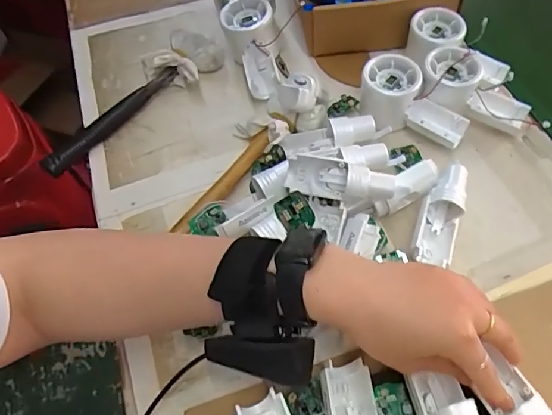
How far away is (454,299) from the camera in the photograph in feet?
0.92

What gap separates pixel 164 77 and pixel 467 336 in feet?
1.32

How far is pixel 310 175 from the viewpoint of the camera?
40.3 centimetres

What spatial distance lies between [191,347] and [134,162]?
7.65 inches

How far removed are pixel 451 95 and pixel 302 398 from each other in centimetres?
31.2

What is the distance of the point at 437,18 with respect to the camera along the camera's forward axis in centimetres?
48.2

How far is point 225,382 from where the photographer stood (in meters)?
0.36

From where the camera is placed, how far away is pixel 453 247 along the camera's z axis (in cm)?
39.5

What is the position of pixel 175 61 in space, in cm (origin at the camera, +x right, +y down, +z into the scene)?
(-10.9, -16.0, 50.7)

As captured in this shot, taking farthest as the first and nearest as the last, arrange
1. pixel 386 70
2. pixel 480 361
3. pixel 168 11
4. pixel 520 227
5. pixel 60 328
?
pixel 168 11, pixel 386 70, pixel 520 227, pixel 60 328, pixel 480 361

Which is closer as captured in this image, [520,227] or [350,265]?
[350,265]

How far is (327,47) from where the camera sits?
52.9 centimetres

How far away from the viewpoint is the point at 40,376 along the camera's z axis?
3.598ft

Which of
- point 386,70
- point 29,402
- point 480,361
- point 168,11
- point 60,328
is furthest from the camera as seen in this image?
point 29,402

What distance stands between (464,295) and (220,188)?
23.6cm

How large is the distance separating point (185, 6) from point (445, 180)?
0.41m

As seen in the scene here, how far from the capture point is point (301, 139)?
45.2cm

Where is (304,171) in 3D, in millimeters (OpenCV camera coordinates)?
(26, -32, 405)

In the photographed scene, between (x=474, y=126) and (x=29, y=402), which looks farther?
(x=29, y=402)

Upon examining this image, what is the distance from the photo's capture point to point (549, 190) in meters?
0.42

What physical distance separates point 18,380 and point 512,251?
3.571 feet

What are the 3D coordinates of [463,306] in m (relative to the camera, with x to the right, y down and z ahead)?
(0.114, 0.060, 0.277)

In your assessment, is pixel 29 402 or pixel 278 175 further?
pixel 29 402
